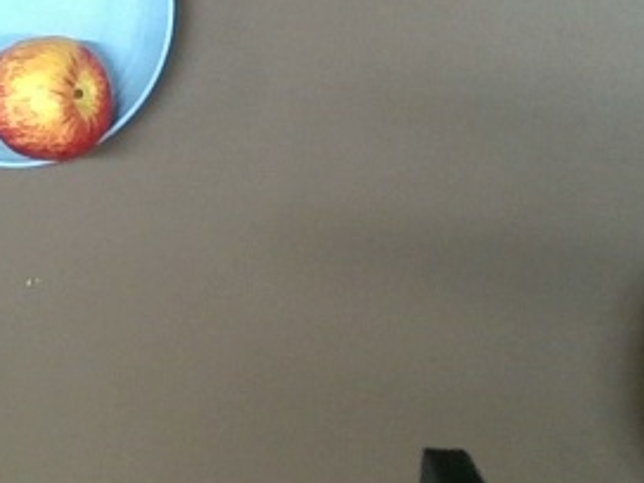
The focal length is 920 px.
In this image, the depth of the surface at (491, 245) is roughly 0.620 m.
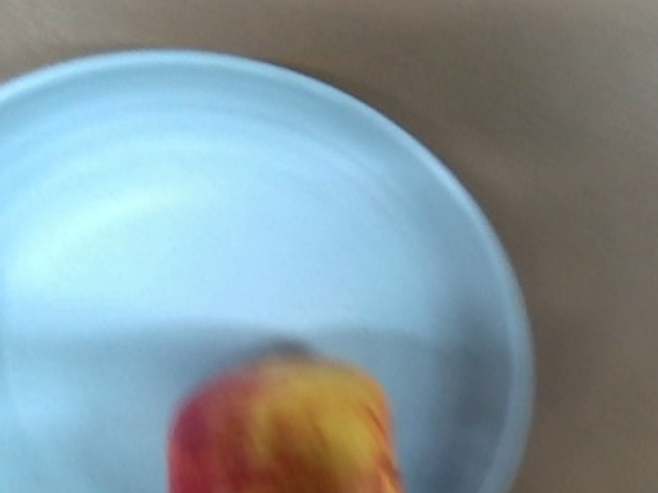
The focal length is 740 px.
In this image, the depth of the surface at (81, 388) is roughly 0.235 m.
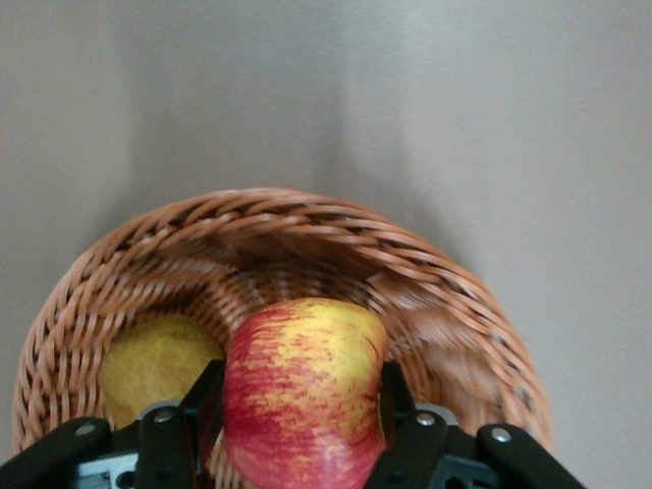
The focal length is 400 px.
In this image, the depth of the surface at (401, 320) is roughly 0.198 m.
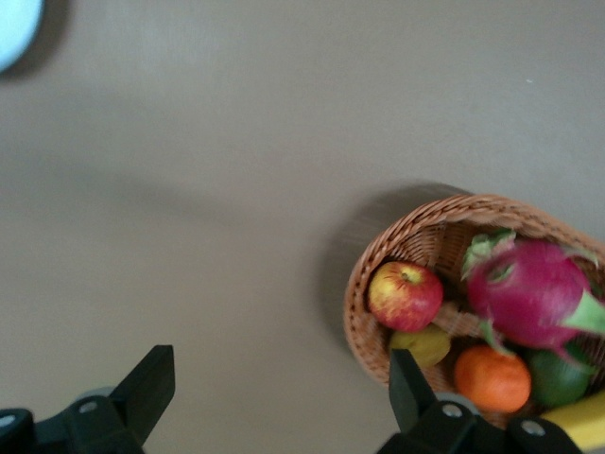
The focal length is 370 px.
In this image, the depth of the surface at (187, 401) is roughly 0.498 m.
